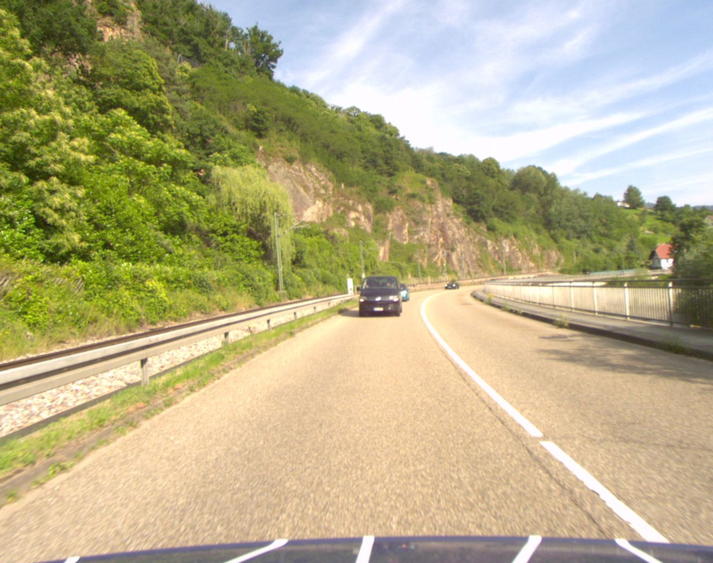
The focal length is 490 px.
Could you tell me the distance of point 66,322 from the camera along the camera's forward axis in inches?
596

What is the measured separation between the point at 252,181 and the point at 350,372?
136 feet

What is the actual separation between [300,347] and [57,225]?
12.9 metres

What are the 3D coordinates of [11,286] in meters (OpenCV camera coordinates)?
(-9.71, 0.14, 14.17)

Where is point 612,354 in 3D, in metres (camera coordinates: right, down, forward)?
(5.55, 1.59, 10.47)

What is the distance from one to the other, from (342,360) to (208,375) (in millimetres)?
3354

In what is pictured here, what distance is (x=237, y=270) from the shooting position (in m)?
34.3

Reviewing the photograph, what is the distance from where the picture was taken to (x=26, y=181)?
784 inches

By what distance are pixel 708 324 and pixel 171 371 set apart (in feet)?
38.8

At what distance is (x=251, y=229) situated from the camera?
1983 inches

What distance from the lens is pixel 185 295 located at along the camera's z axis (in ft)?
82.1

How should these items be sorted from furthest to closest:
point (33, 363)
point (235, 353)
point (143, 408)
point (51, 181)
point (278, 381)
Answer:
point (51, 181)
point (33, 363)
point (235, 353)
point (278, 381)
point (143, 408)

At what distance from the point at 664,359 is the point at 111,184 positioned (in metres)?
27.4

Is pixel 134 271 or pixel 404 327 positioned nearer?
pixel 404 327

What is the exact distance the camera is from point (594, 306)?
16929 mm

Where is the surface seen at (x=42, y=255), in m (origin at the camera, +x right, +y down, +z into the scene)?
(-12.51, -1.00, 20.02)

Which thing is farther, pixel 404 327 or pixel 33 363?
pixel 404 327

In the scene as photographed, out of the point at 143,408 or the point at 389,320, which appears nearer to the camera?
the point at 143,408

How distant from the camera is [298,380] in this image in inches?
341

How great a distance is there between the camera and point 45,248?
19421 mm

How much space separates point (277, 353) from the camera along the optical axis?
39.7ft

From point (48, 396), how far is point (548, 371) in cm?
765

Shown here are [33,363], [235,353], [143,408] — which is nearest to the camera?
[143,408]
